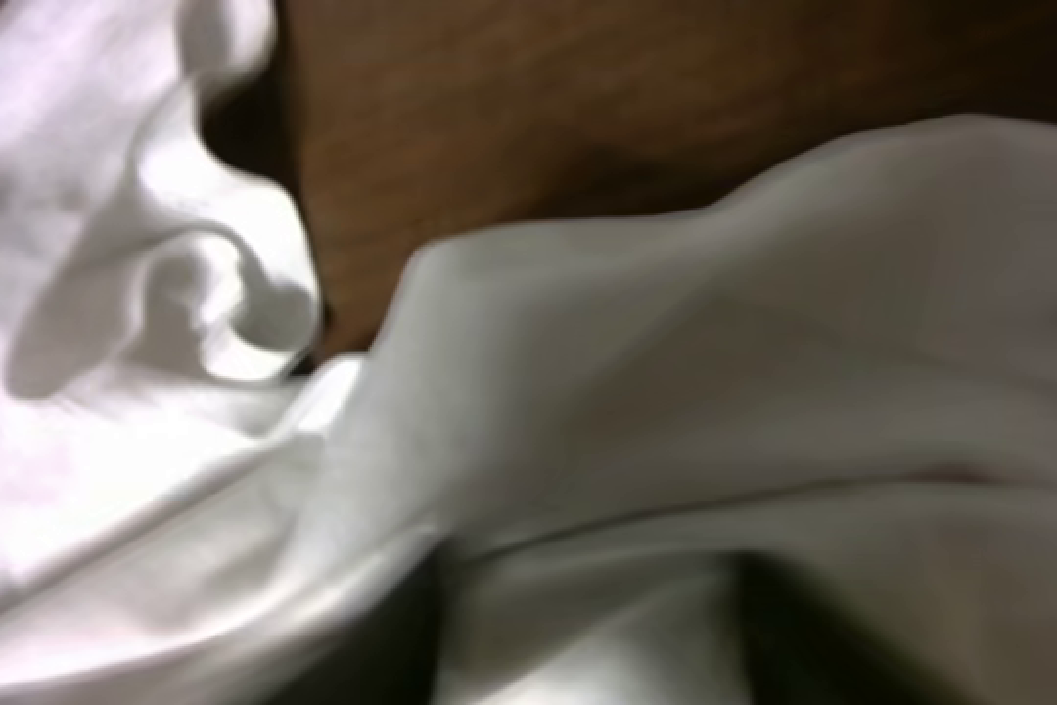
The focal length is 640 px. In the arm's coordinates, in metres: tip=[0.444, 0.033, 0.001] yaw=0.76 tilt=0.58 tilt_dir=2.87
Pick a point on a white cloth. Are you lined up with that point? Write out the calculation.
White cloth: at (858, 373)
Going straight down, the gripper lands at: (608, 561)
Gap right in the picture ≈ 0.040 m
Gap up in the picture ≈ 0.031 m
Picture right, in the arm's axes = (cos(yaw), sin(yaw)) = (cos(0.76), sin(0.76)) = (0.725, 0.689)
Picture up, in the arm's axes = (-sin(yaw), cos(yaw)) = (-0.689, 0.725)
Move = gap right * picture right + gap up * picture up = 0.040 * (0.725, 0.689) + 0.031 * (-0.689, 0.725) = (0.008, 0.050) m
New position = tip + move = (0.444, 0.033) + (0.008, 0.050) = (0.452, 0.083) m
Length of the move = sqrt(0.008^2 + 0.050^2) = 0.051 m
Lined up (within 0.02 m)? 0.051 >= 0.02, so no
